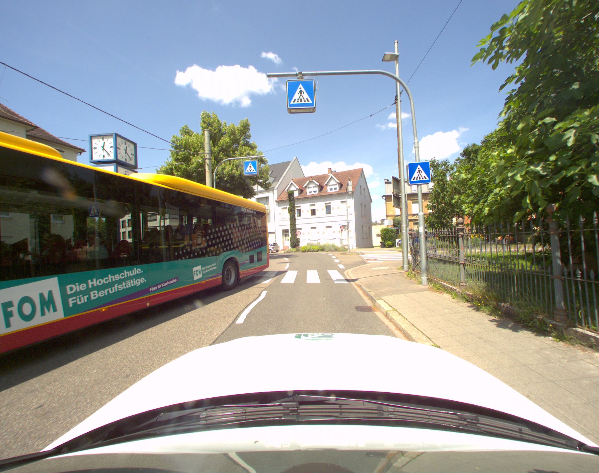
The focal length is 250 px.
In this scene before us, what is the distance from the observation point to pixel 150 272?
5.11 meters

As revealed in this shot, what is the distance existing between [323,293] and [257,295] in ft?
6.22

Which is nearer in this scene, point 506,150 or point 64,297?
point 506,150

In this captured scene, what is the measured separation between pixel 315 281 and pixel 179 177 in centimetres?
551

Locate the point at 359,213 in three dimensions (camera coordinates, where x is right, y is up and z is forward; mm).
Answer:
(9532, 3546, 38613)

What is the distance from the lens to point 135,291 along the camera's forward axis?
15.7ft

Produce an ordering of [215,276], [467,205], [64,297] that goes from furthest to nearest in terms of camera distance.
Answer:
[215,276]
[467,205]
[64,297]

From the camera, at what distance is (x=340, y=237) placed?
122 feet

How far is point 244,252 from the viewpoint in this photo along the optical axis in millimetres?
8897

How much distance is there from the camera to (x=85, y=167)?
411 centimetres

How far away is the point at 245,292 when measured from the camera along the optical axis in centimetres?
752

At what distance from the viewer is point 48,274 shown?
3.57 meters

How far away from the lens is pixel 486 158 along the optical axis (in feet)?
13.0

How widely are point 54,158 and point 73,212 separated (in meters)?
2.20

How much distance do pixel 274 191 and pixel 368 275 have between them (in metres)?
34.4

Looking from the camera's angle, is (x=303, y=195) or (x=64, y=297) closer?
(x=64, y=297)

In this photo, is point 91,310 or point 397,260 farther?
point 397,260

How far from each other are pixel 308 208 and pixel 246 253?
102ft

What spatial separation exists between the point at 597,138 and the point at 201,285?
24.2ft

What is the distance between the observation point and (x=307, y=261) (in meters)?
16.6

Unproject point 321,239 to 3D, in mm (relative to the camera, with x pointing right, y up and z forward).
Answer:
(3574, -404, 38660)

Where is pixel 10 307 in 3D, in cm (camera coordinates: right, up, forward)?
(-351, -85, 319)

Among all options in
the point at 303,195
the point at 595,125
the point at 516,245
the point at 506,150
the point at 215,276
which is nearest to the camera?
the point at 595,125
